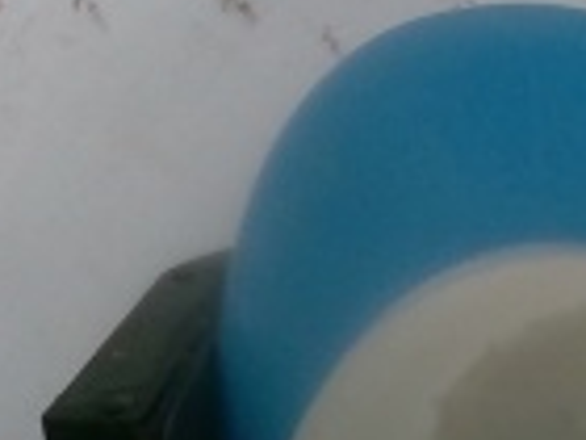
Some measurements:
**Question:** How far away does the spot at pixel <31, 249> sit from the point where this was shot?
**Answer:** 24.7 centimetres

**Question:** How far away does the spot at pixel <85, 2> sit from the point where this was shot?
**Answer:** 24.1 centimetres

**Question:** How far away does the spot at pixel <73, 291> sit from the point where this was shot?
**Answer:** 24.6 centimetres

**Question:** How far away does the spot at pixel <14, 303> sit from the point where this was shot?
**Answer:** 24.9 centimetres

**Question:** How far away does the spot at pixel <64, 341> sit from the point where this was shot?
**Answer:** 24.8 centimetres

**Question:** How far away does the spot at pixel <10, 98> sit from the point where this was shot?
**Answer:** 24.6 centimetres

